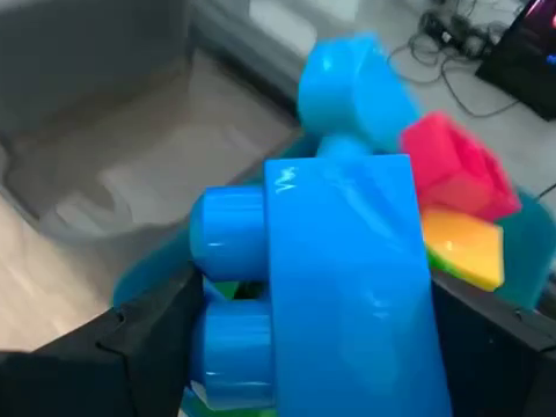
Q: How far is the blue block at pixel <348, 272> from me, looking through this camera? In cm, please.
A: 9 centimeters
Q: I'd like the distance from the camera to the point at <476, 44>. In cm, please.
A: 203 centimeters
Q: Please compare the point at <283, 308> and the point at <8, 68> and say which is nearer to the camera.
A: the point at <283, 308>
Q: What's the depth to the point at <308, 160>? In cm, please.
A: 10 centimeters
